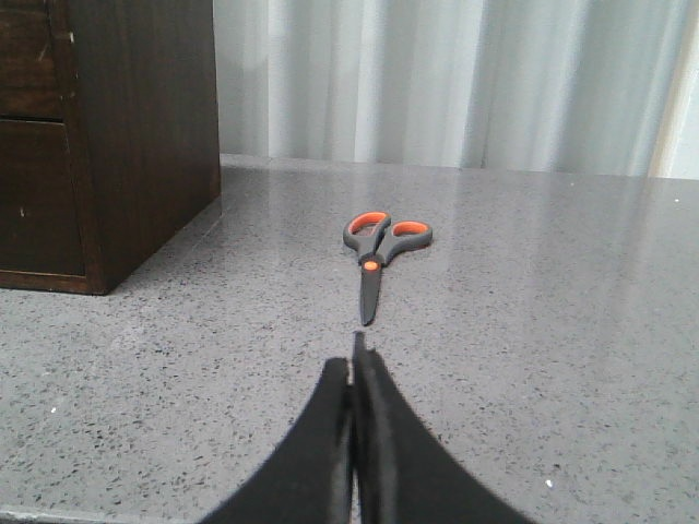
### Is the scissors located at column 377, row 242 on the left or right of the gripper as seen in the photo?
For the scissors located at column 377, row 242, it's right.

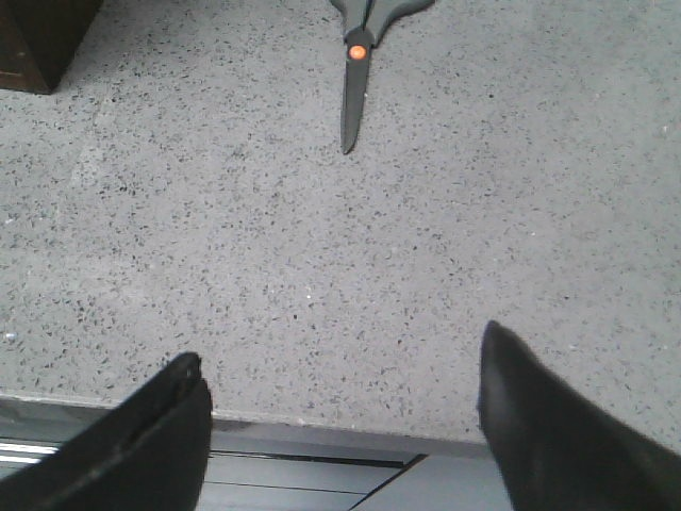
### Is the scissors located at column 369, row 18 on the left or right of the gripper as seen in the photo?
For the scissors located at column 369, row 18, it's right.

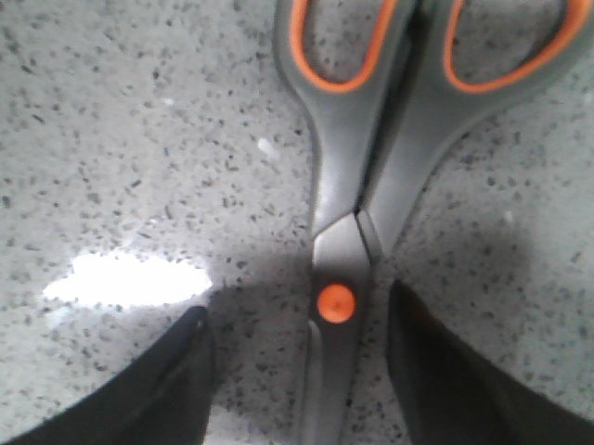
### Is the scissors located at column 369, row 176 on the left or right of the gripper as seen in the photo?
For the scissors located at column 369, row 176, it's right.

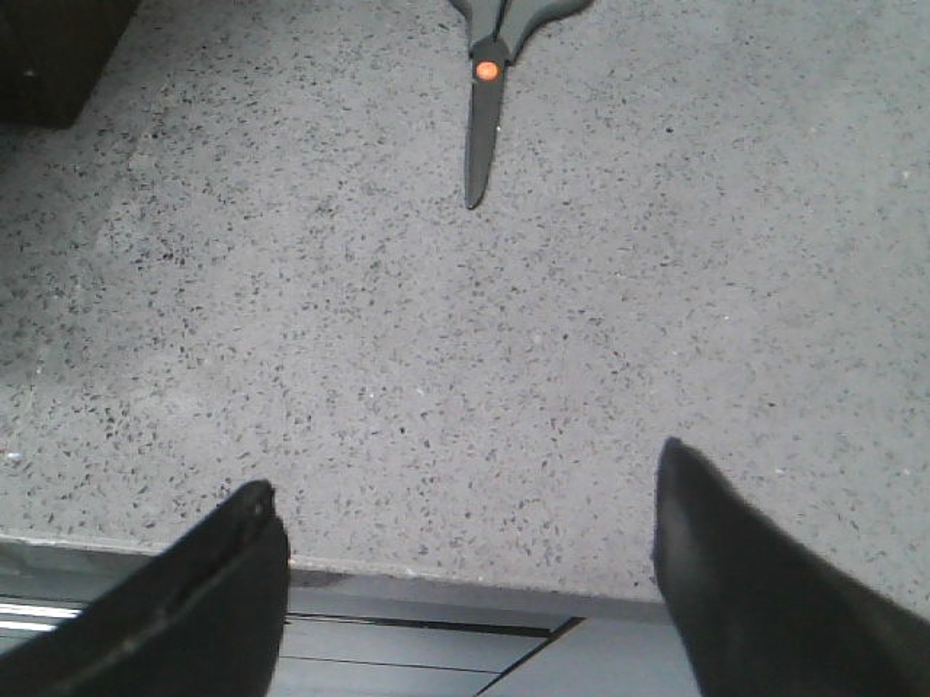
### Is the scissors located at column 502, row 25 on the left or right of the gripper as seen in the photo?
For the scissors located at column 502, row 25, it's right.

